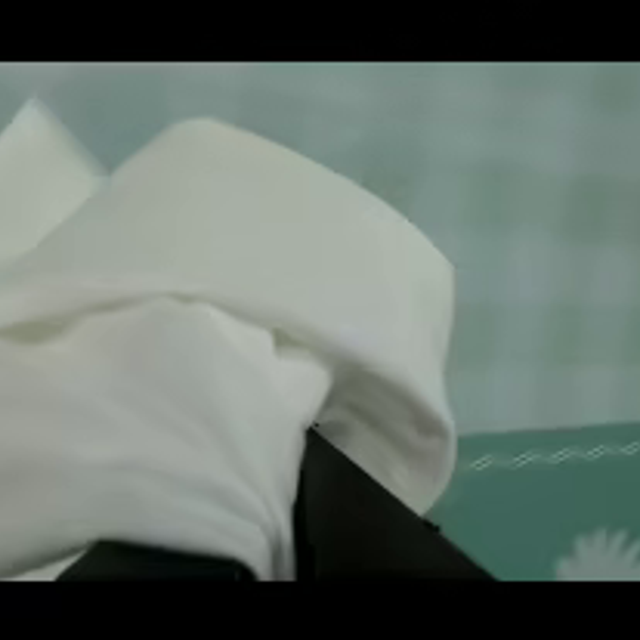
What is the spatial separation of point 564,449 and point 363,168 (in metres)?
0.26

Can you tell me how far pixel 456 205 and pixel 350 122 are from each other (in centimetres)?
8.8

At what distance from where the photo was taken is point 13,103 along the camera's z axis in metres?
0.33

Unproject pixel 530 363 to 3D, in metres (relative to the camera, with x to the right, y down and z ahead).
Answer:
(0.140, 0.029, 0.501)

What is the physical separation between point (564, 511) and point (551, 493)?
0.02 m

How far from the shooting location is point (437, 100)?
42.0 cm

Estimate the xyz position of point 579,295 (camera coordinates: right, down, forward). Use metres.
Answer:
(0.176, -0.017, 0.513)

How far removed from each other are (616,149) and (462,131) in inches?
5.05

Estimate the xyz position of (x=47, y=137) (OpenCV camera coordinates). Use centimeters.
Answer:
(-12.5, -8.4, 33.9)

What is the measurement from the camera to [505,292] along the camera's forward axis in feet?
1.58

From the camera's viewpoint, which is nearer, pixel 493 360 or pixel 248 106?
pixel 248 106

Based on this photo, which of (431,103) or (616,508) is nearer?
(431,103)

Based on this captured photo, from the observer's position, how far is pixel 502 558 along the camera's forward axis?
0.51 meters

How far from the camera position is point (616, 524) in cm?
55.8

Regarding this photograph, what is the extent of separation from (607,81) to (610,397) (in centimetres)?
21.7

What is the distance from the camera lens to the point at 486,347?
482mm

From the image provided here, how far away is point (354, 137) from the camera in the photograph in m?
0.40

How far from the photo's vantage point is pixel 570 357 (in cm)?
51.8

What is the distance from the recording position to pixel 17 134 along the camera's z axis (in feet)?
1.09

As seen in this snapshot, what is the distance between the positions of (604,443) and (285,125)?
33.5cm

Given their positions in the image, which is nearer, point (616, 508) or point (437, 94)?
point (437, 94)
